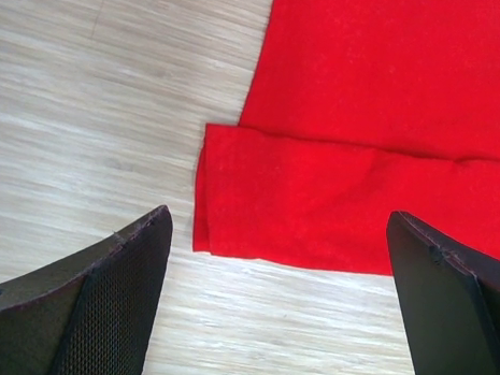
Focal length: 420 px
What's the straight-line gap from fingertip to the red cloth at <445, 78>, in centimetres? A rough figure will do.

24

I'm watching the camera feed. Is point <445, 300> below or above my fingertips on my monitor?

below

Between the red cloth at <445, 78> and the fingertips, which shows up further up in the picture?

the red cloth at <445, 78>

